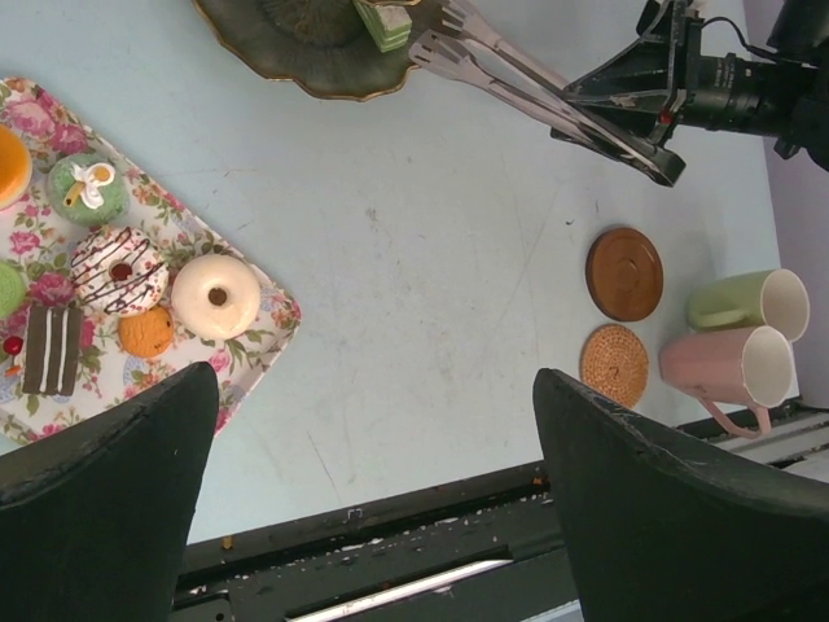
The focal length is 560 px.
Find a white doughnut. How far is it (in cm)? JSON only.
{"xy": [216, 290], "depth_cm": 45.6}
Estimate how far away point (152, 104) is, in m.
0.47
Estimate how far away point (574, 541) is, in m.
0.12
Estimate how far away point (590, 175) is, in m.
0.64
